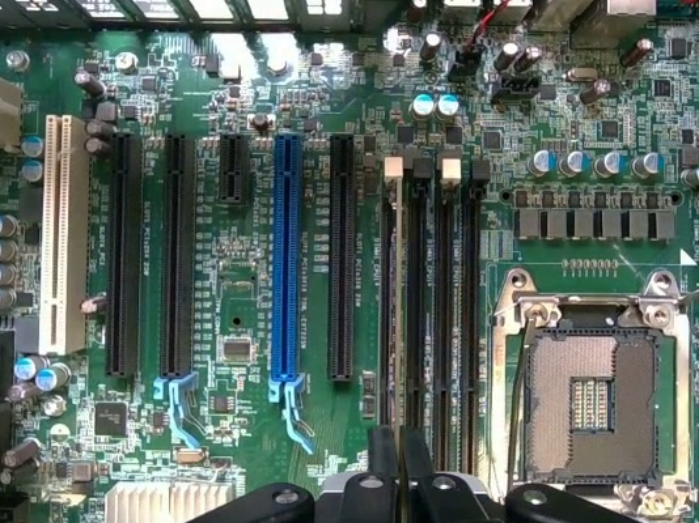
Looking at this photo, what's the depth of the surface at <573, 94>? 19.7 cm
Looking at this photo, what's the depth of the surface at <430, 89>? 19.8 cm
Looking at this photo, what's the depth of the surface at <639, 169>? 19.3 cm
